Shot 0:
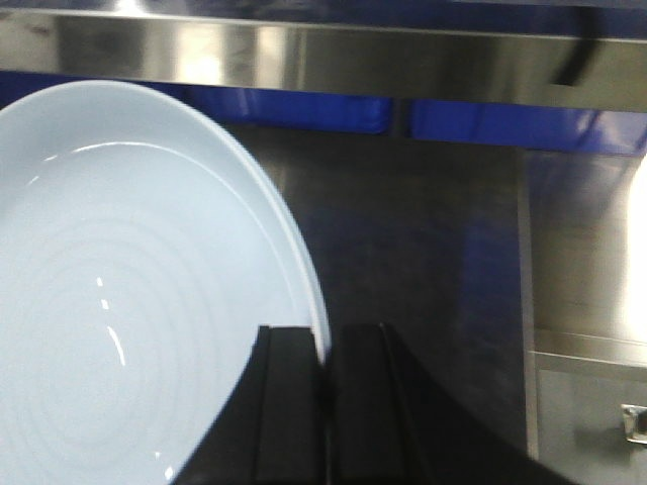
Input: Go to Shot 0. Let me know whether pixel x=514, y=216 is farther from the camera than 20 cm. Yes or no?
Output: yes
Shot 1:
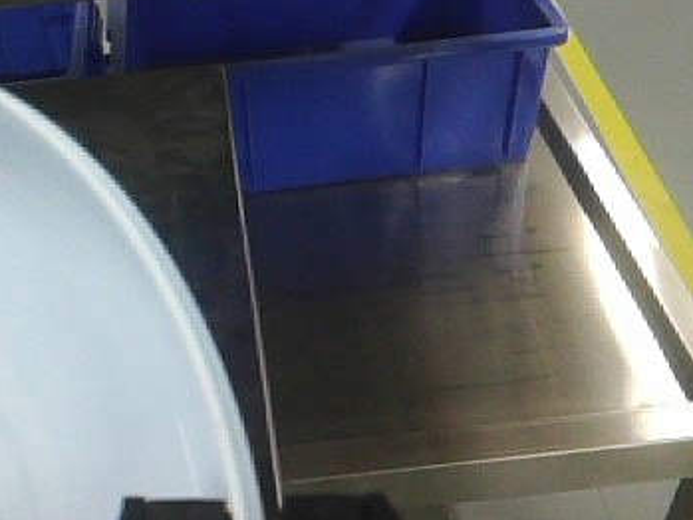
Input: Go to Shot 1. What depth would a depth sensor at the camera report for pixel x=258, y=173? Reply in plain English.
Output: Pixel x=258, y=173 is at a depth of 114.1 cm.
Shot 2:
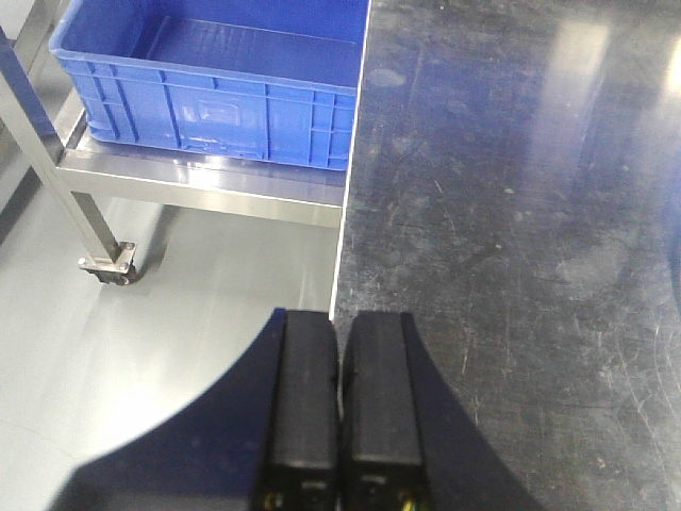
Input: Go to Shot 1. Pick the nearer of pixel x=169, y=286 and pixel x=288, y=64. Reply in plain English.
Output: Looking at pixel x=169, y=286 and pixel x=288, y=64, the camera sits closer to pixel x=169, y=286.
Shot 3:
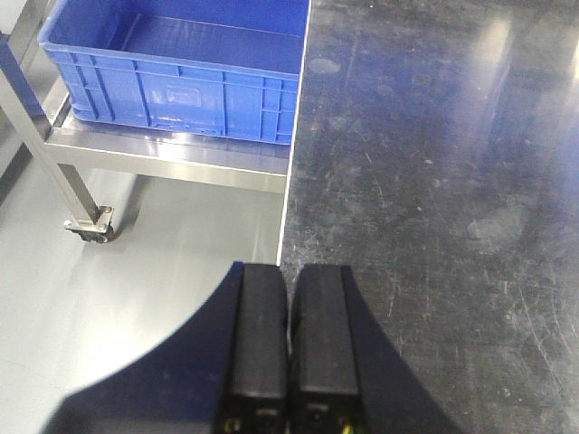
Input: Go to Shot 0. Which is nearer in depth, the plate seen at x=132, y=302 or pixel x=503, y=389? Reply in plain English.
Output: Of the two, the plate seen at x=132, y=302 and pixel x=503, y=389, the one nearest the camera is the plate seen at x=132, y=302.
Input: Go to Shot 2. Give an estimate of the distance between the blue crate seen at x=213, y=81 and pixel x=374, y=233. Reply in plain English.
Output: Pixel x=374, y=233 lies at a distance from the blue crate seen at x=213, y=81 of about 48.9 cm.
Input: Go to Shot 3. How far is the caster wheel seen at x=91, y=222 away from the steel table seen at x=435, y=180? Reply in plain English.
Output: The caster wheel seen at x=91, y=222 and the steel table seen at x=435, y=180 are 96.3 cm apart.
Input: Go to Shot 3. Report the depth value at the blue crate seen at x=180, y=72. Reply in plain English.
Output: The range from the camera to the blue crate seen at x=180, y=72 is 70.3 cm.
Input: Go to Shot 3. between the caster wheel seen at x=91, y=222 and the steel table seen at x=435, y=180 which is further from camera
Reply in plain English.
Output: Of the caster wheel seen at x=91, y=222 and the steel table seen at x=435, y=180, the more remote from the camera is the caster wheel.
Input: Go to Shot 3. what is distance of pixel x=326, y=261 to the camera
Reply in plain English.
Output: The range from the camera to pixel x=326, y=261 is 26.1 cm.
